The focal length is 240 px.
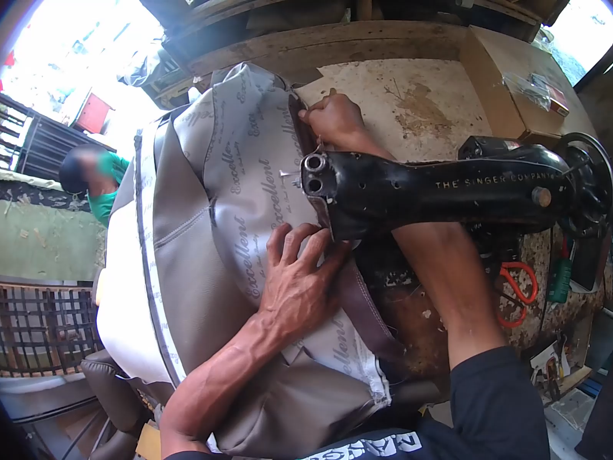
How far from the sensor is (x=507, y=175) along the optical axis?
13.2cm

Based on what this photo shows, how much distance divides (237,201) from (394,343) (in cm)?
28.4

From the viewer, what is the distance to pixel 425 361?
0.896 feet

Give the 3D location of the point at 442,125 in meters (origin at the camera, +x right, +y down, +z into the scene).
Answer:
(0.227, -0.180, 0.321)

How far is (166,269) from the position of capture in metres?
0.317

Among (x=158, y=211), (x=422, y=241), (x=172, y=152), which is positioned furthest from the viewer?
(x=158, y=211)

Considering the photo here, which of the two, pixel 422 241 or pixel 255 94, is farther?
pixel 255 94

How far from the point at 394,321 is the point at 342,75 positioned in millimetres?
438

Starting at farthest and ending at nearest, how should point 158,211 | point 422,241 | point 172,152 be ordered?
point 158,211 > point 172,152 > point 422,241

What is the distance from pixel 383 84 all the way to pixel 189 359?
564 millimetres

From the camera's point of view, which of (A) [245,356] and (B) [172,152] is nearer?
(A) [245,356]

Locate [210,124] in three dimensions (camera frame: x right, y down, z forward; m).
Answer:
(-0.129, -0.139, 0.271)

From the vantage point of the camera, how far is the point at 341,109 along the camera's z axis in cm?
28.3

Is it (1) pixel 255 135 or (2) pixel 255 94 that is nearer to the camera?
(2) pixel 255 94

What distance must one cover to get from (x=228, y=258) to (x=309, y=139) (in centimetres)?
20.6

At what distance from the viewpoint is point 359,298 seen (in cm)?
26.3

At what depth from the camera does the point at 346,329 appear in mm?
279

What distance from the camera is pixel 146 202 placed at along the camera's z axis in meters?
0.380

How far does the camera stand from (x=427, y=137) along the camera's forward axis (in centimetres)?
32.3

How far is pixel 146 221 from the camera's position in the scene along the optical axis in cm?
37.3

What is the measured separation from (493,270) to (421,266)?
6.10 inches

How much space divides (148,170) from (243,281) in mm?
313

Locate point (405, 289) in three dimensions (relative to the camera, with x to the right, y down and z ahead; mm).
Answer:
(139, 84, 302)
